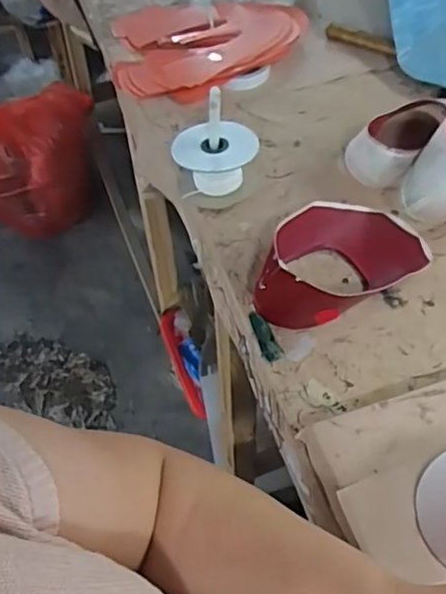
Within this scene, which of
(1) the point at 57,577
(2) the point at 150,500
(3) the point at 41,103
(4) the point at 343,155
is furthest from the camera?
(3) the point at 41,103

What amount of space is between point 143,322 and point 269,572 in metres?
1.16

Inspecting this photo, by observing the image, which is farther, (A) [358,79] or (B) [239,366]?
(A) [358,79]

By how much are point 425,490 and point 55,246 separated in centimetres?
135.8

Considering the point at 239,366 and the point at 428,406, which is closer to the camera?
the point at 428,406

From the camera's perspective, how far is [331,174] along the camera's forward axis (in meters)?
0.69

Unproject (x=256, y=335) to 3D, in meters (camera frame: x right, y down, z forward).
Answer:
(0.031, 0.036, 0.542)

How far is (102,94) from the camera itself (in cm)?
178.5

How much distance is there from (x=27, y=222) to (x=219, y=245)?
1.13m

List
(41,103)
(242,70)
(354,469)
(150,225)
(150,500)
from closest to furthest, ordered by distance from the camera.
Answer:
(150,500) → (354,469) → (242,70) → (150,225) → (41,103)

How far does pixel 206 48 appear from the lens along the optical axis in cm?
80.4

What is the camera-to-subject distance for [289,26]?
33.01 inches

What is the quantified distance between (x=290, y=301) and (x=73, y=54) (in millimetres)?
1404

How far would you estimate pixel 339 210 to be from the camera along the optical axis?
599 mm

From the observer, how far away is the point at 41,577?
0.25 m

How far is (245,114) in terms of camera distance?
75.7 cm

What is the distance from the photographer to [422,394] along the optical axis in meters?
0.47

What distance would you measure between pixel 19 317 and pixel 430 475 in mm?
1218

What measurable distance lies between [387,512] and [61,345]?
1.12 meters

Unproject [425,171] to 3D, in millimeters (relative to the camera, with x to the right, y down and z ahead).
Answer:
(200, -122, 587)

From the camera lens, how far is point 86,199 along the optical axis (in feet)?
5.24

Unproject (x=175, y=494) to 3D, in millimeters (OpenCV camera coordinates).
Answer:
(-30, 126, 367)

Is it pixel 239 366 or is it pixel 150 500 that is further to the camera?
pixel 239 366
